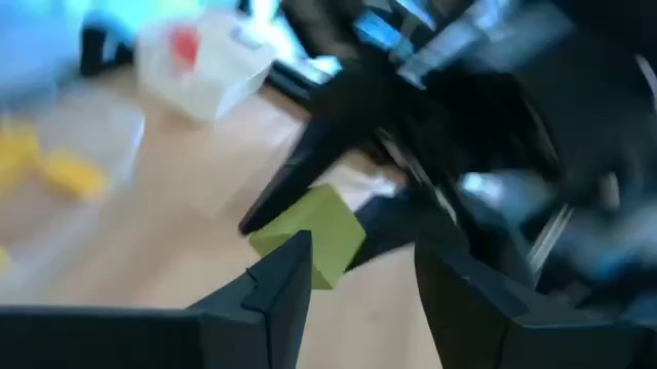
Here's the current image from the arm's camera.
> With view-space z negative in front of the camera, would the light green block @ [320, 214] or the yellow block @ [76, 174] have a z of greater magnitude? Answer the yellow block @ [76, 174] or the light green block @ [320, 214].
the yellow block
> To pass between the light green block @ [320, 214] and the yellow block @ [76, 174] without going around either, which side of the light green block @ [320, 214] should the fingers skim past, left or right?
left
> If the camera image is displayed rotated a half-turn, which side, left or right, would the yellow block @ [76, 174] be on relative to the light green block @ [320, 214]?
right
